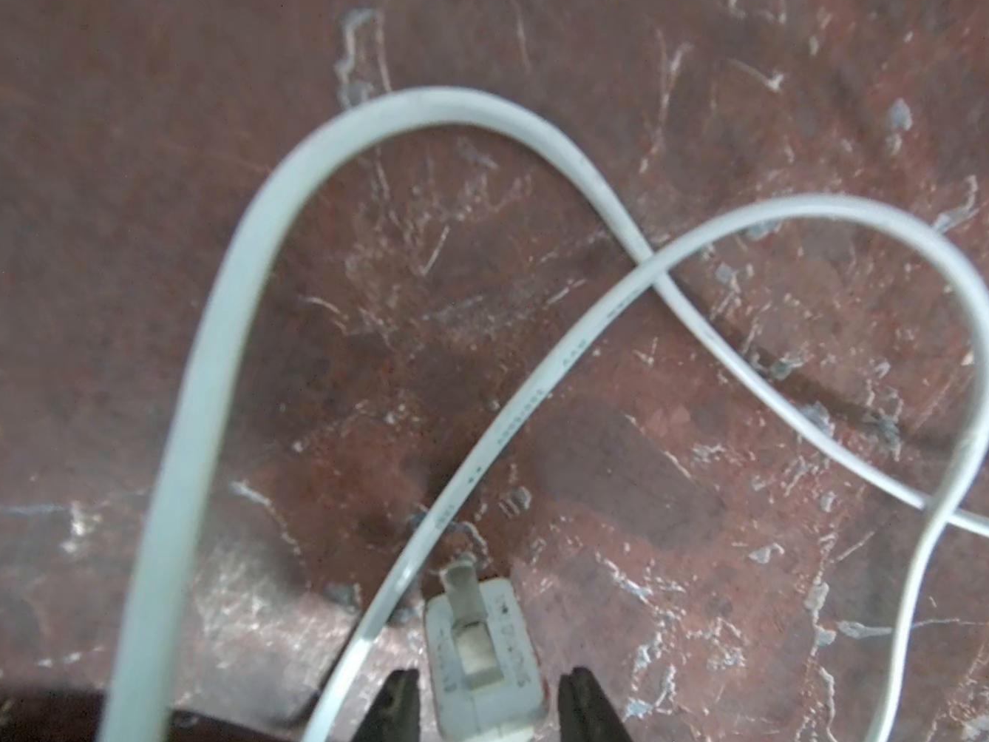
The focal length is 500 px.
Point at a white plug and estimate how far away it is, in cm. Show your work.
Location: (500, 694)
Endpoints: (432, 684), (537, 666)
Span in the image = sqrt((537 - 432)**2 + (684 - 666)**2) = 107 px
Real span ~ 1.8 cm
Depth = focal length * real span / span in the image = 500 * 1.8 / 107 = 8.4 cm
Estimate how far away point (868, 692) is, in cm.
14.8
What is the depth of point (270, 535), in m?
0.095
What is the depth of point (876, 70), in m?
0.097
